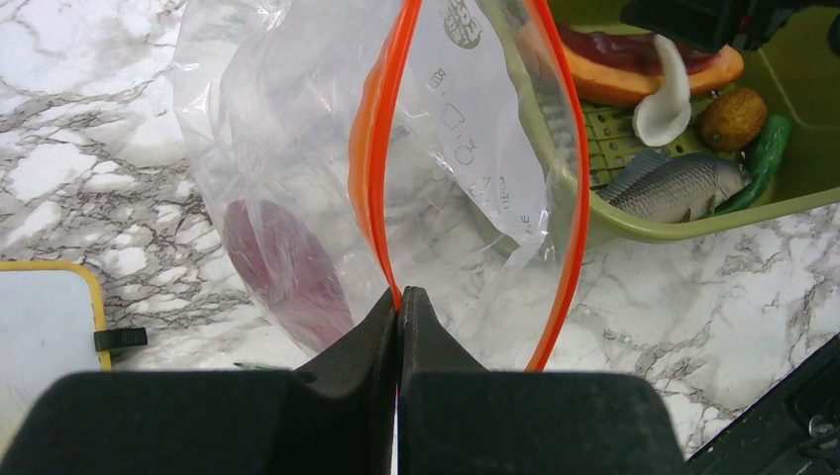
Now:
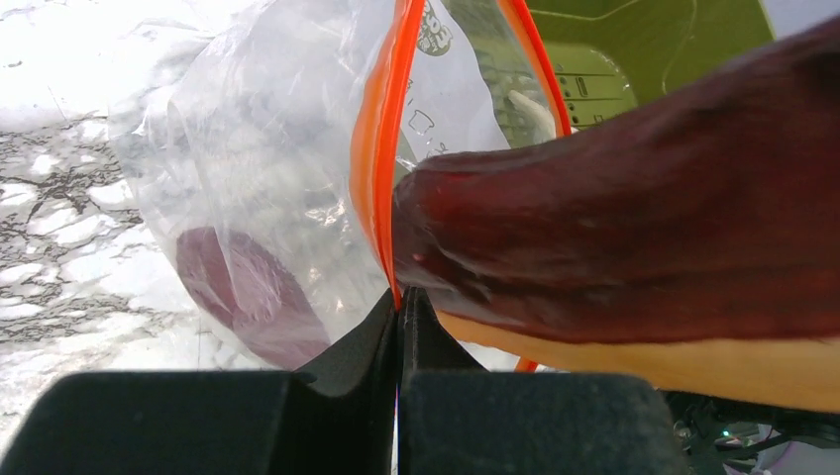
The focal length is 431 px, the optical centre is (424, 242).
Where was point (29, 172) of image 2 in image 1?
[174, 195]
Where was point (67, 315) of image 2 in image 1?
[206, 307]
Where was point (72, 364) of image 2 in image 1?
[211, 347]
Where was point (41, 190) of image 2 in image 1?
[183, 208]
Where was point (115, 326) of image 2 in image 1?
[240, 315]
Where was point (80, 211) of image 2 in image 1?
[211, 223]
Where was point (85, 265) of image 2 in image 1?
[216, 266]
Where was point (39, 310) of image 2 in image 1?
[186, 303]
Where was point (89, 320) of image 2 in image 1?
[222, 311]
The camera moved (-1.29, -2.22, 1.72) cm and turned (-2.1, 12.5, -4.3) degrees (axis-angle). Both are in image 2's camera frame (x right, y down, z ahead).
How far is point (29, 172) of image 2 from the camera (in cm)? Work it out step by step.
In image 1: (174, 195)
Lens distortion: small
With the camera's turn undone = (174, 195) rotated by (2.1, -12.5, 4.3) degrees = (31, 143)
Parallax in y = 143 - 172 = -29 px
Pixels from centre = 143 - 242 = -99 px
Depth = (focal length × move down - pixels from centre × move ahead) / parallax = (431 × (-2.22) - (-99) × 1.72) / (-29) = (-956.82 - (-170.28)) / (-29) = -786.54 / (-29) = 27.1 cm
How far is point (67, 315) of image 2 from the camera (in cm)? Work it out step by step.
In image 1: (206, 307)
Lens distortion: small
With the camera's turn undone = (206, 307) rotated by (2.1, -12.5, 4.3) degrees = (68, 277)
Parallax in y = 277 - 315 = -38 px
Pixels from centre = 277 - 242 = 35 px
Depth = (focal length × move down - pixels from centre × move ahead) / parallax = (431 × (-2.22) - 35 × 1.72) / (-38) = (-956.82 - 60.2) / (-38) = -1017.02 / (-38) = 26.8 cm
